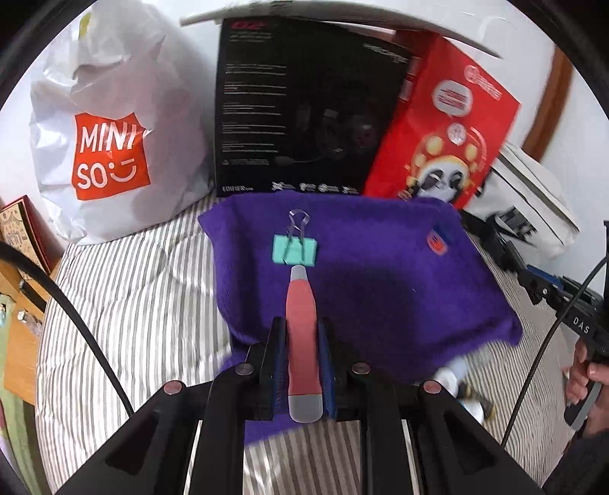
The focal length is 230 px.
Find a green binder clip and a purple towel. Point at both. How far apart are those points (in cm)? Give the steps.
Green binder clip: at (290, 249), depth ≈ 23.1 cm
Purple towel: at (404, 288), depth ≈ 24.3 cm
Gap in the image plane ≈ 13.3 cm
Depth gap = 24.3 - 23.1 = 1.2 cm
Total distance = √(gap in the image plane² + depth gap²) = √(13.3² + 1.2²) = 13.4 cm
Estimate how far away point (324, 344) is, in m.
0.097
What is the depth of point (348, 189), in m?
0.316
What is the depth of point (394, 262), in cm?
26.3
